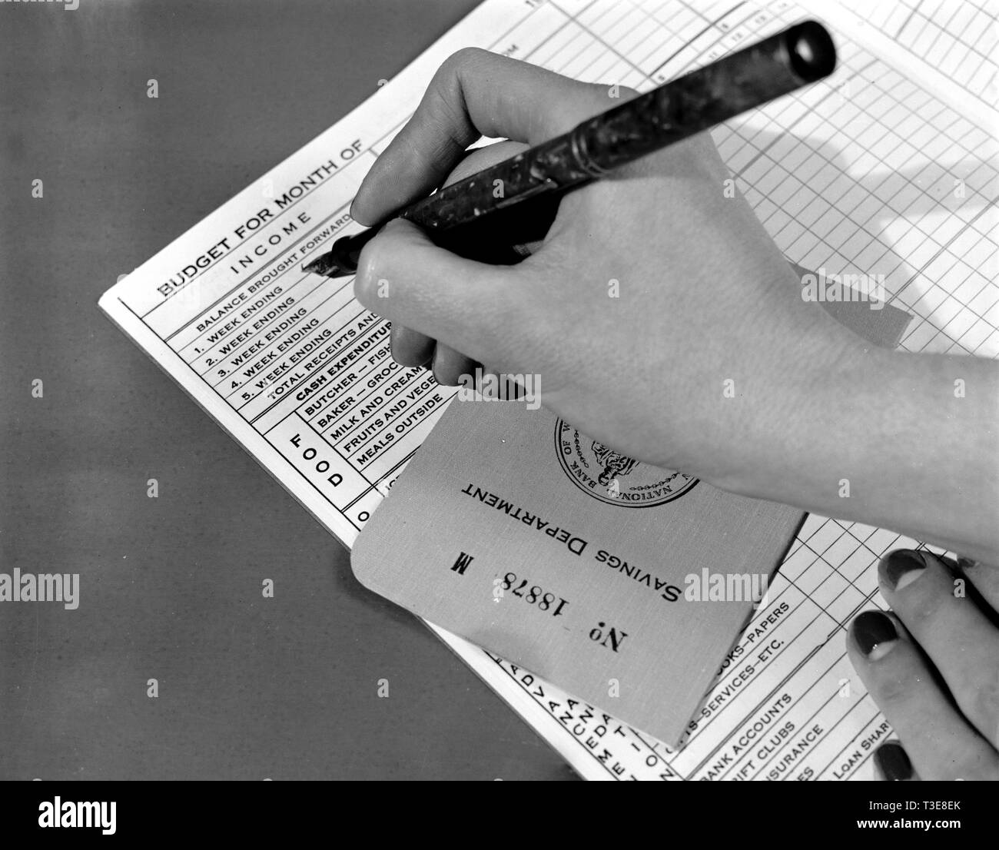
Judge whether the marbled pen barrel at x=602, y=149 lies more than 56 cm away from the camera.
no
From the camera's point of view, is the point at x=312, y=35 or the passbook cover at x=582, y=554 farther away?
The point at x=312, y=35 lies farther out.
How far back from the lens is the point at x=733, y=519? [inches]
Approximately 15.5 in.
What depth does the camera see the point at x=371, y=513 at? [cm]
I'd say 40.3 cm.
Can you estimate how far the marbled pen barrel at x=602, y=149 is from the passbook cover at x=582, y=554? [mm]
The distance is about 124 mm.
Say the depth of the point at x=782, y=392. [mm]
It's 347 mm away.
